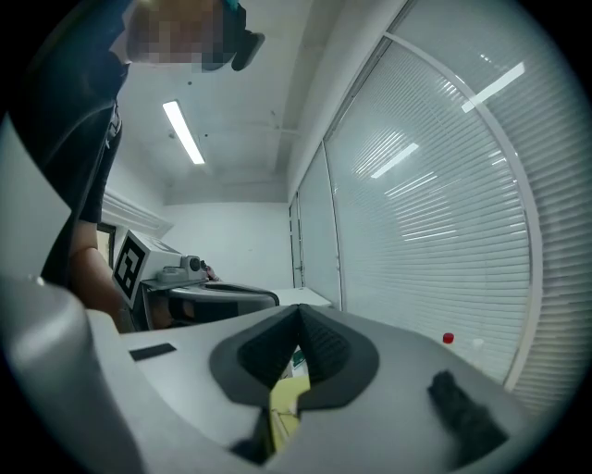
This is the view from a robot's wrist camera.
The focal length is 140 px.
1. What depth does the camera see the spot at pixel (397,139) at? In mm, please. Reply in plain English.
The camera is separated from the spot at pixel (397,139) by 523 mm.
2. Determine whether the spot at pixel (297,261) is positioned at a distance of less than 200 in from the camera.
yes
